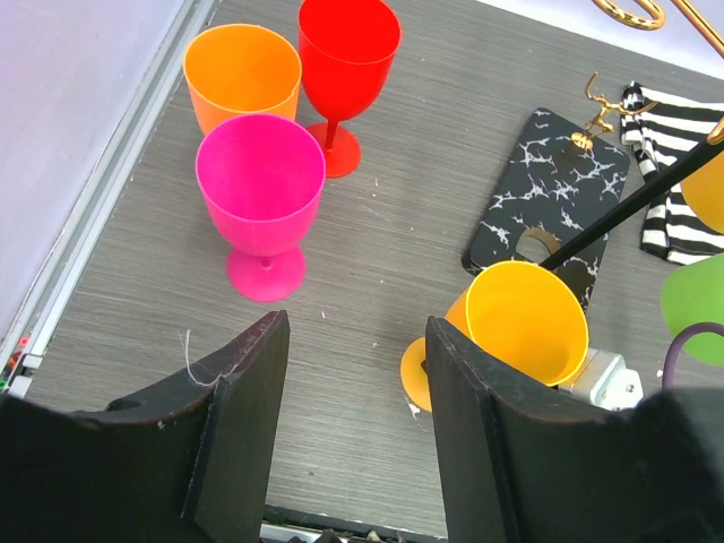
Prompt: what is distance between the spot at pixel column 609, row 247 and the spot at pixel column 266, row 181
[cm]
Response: Around 41cm

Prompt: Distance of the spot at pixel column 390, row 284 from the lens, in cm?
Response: Around 45cm

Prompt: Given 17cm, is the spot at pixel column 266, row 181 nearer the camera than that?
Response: No

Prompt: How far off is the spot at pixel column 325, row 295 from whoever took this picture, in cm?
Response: Around 43cm

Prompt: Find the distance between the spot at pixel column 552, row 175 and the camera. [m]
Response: Around 0.52m

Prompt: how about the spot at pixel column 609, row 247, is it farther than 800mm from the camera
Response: No

